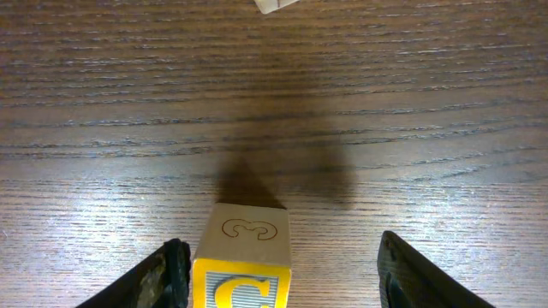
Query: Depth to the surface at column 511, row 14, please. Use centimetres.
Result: ~8.1 centimetres
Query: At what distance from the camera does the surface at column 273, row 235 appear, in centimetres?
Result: ~9.3 centimetres
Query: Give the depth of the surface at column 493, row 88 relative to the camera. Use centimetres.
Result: ~9.0 centimetres
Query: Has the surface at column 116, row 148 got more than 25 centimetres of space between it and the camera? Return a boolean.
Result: false
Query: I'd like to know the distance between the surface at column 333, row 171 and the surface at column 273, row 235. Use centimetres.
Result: ~3.2 centimetres
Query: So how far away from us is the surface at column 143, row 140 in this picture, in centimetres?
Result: ~9.9 centimetres
